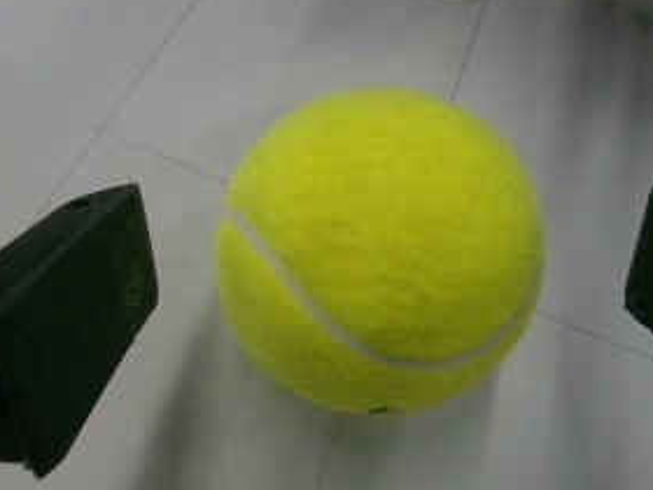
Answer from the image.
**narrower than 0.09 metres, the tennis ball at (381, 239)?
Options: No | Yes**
Yes

